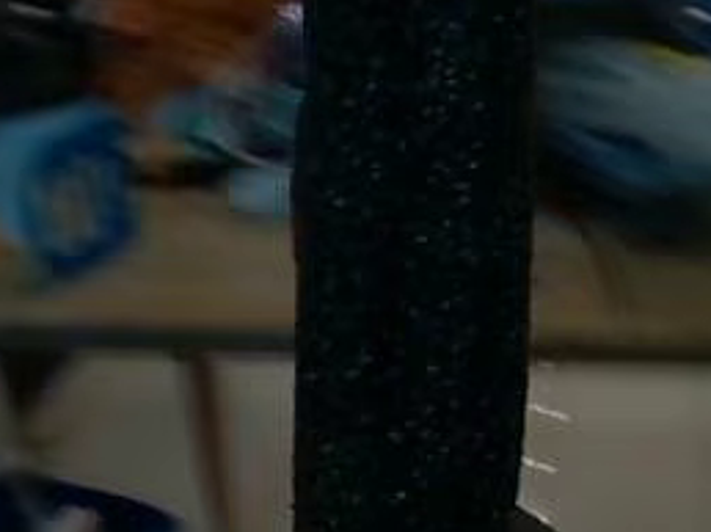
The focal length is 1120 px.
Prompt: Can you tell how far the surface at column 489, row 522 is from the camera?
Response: Roughly 8.9 centimeters.

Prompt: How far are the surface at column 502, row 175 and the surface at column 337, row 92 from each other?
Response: Roughly 1.5 centimeters.

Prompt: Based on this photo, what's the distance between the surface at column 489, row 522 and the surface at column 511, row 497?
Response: Roughly 0.3 centimeters.

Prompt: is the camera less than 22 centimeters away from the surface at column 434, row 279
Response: Yes.

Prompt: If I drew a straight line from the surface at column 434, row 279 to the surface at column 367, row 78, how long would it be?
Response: Roughly 1.7 centimeters.

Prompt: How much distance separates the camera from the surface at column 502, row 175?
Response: Roughly 9.0 centimeters.

